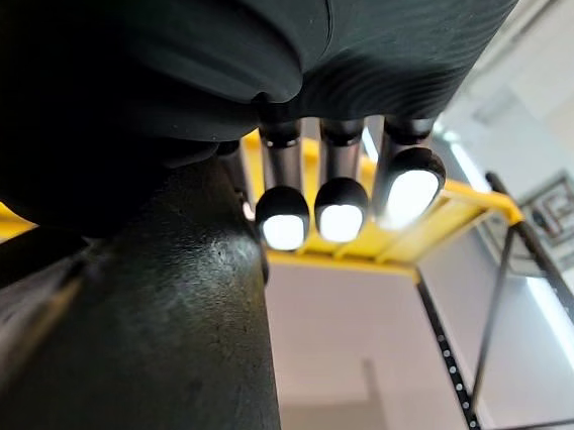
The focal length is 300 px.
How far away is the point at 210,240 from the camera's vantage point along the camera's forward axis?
2.86 inches

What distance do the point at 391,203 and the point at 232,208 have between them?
0.062 m

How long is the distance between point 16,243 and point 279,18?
107 mm

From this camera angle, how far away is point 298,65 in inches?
2.50

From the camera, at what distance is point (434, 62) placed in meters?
0.074

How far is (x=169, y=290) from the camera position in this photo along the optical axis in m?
0.062

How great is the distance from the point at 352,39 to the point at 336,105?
0.075ft

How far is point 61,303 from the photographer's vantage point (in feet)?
0.170

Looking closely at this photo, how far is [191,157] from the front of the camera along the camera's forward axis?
7.0 cm

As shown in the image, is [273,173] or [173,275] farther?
[273,173]

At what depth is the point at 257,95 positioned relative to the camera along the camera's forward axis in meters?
0.063

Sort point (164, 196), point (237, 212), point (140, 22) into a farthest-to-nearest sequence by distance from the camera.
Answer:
point (237, 212)
point (164, 196)
point (140, 22)

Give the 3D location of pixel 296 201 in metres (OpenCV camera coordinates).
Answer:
(0.004, -0.005, 0.112)

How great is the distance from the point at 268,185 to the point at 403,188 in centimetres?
5.4

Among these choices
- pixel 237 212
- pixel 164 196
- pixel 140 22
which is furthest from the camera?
pixel 237 212

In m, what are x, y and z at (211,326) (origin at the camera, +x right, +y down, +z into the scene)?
(-0.017, 0.025, 0.066)

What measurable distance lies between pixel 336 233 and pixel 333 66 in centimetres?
6.7

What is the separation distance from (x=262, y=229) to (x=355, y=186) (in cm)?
3.9

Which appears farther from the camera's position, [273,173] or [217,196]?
[273,173]

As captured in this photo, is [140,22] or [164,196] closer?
[140,22]

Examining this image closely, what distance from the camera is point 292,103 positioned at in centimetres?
8.9

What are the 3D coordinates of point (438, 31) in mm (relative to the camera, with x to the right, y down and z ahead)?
(32, -39, 67)

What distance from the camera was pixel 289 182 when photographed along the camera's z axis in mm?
127
